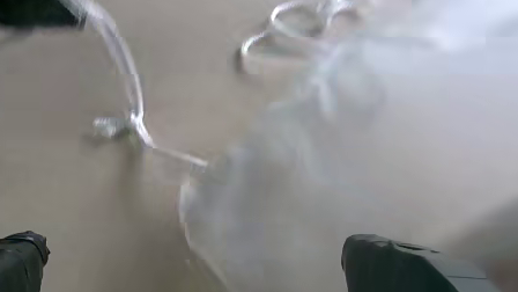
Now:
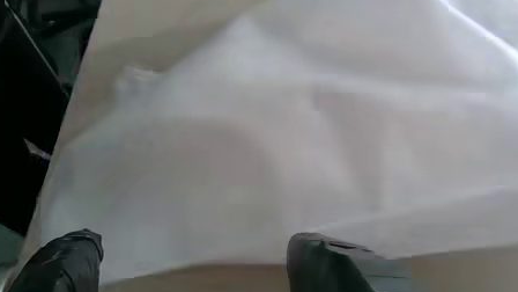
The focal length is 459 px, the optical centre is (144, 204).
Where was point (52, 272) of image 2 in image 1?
on the gripper
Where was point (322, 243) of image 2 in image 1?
on the gripper
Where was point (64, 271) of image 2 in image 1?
on the gripper
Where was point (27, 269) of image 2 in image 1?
on the gripper
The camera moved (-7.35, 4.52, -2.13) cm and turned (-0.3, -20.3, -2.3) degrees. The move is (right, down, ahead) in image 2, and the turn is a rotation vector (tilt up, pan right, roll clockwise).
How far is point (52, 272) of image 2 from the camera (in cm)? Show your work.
Match in image 1: it moves with the camera, so can't triangulate
Estimated depth ≈ 7.5 cm
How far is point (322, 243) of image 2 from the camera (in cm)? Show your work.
Match in image 1: it moves with the camera, so can't triangulate
Estimated depth ≈ 8.3 cm
